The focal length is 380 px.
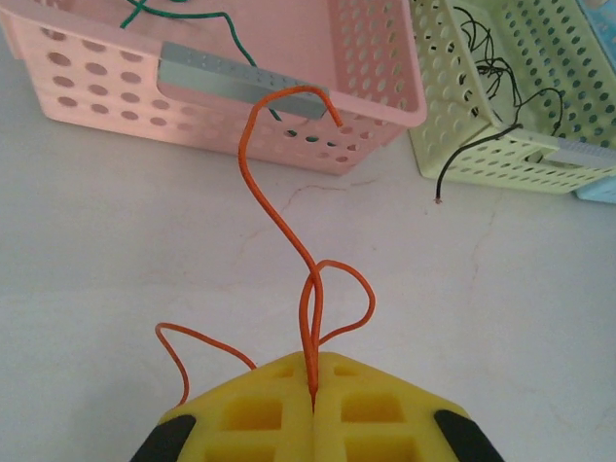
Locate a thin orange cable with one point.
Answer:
[280,222]

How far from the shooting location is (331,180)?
0.28 meters

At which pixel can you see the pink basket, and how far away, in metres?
[114, 89], 0.186 metres

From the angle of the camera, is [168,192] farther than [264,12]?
No

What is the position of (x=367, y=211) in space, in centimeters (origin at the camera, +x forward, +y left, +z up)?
(28.1, -4.3, 1.4)

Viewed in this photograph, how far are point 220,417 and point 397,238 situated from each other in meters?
0.23

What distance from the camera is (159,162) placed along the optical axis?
229 mm

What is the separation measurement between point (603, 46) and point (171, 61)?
0.43m

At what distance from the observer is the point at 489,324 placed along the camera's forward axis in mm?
287

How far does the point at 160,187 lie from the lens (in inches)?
8.81

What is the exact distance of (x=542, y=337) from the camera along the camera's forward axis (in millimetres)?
305

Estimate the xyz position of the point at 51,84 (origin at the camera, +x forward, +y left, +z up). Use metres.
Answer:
(0.181, 0.123, 0.070)

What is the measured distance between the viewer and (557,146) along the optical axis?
0.870ft

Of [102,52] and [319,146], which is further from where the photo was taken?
[319,146]

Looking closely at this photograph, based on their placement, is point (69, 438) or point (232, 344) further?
point (232, 344)

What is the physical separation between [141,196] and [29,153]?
6.0cm

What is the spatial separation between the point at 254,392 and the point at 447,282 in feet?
0.80

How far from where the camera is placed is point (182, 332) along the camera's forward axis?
7.83 inches

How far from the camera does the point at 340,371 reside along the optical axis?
0.08 meters
